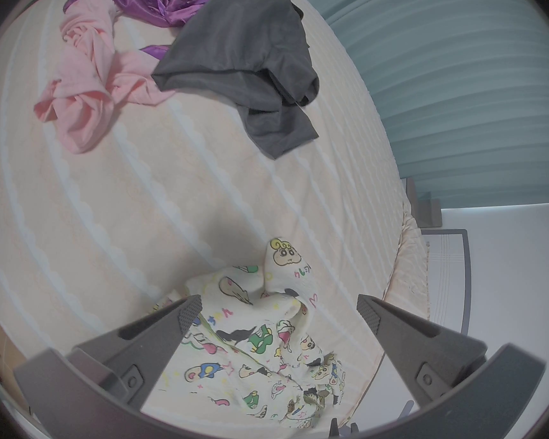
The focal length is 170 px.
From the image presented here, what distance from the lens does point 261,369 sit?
0.21 meters

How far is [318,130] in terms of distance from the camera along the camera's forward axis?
34.1cm

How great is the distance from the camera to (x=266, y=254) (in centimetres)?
23.9

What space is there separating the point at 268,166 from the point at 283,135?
0.05 metres

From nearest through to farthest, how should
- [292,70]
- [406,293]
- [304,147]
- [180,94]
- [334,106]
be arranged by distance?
[180,94] → [292,70] → [304,147] → [334,106] → [406,293]

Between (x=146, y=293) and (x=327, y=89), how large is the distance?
60.9 cm

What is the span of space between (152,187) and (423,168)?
168.7cm

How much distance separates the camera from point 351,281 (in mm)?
408

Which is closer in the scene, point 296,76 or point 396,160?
point 296,76

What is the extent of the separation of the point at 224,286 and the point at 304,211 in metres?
0.19

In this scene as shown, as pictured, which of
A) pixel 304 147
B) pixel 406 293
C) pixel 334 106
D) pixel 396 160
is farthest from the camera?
pixel 396 160

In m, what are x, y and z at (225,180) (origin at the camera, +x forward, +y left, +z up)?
(0.210, 0.065, 0.051)

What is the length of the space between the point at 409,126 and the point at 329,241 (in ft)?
4.13

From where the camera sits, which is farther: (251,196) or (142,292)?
(251,196)

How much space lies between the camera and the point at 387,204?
2.158ft

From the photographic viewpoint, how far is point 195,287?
0.17 m

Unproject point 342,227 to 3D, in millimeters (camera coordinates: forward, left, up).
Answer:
(379, -162, -20)

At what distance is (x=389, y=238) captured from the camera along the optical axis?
25.26 inches

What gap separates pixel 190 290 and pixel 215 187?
0.418 feet

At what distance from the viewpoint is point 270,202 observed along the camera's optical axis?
0.25 meters

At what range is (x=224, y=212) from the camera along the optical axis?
0.21 m

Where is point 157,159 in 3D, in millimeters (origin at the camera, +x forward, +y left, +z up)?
(160, 134, 69)

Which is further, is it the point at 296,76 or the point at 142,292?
the point at 296,76
